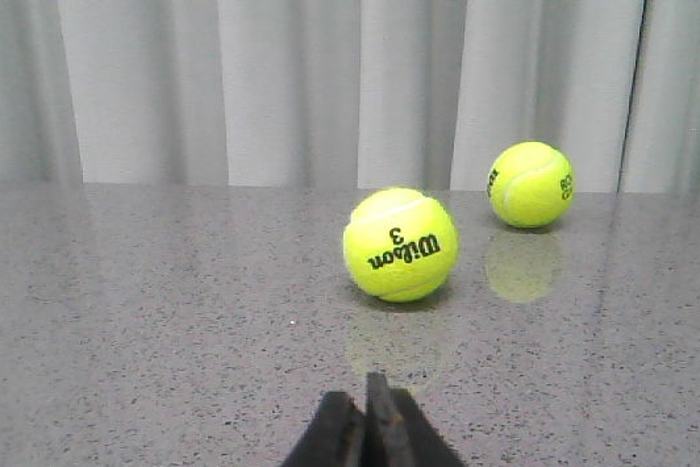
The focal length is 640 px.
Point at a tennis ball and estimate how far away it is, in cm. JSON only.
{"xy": [399, 245], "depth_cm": 37.3}
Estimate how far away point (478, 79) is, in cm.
62.1
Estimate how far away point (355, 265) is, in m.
0.388
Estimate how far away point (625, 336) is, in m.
0.363
